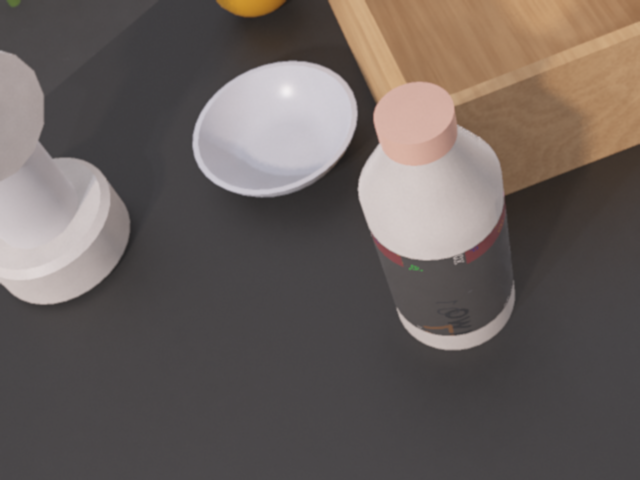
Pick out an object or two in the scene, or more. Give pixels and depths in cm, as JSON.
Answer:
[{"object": "bowl", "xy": [275, 129], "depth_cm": 53.0}]

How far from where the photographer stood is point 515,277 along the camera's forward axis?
444 mm

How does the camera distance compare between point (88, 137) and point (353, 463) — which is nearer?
point (353, 463)

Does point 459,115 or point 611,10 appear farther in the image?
point 611,10

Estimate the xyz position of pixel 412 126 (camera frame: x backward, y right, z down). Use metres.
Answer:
(-0.327, 0.034, -0.042)

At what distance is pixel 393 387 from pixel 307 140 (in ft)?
0.54

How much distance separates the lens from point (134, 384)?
1.517ft

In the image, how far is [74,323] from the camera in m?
0.49

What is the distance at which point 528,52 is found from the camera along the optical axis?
0.52m

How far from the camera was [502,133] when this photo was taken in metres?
0.43

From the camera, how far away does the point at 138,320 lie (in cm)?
48.3

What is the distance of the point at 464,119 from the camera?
1.359ft

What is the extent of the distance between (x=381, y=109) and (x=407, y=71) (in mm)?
205

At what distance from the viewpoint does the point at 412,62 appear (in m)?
0.53

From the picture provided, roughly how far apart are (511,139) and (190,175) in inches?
7.73

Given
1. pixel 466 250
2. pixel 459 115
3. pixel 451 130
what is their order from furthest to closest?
pixel 459 115 → pixel 466 250 → pixel 451 130

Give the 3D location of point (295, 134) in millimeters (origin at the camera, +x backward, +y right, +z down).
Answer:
(-524, -14, -62)

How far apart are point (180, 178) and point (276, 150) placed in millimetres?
61
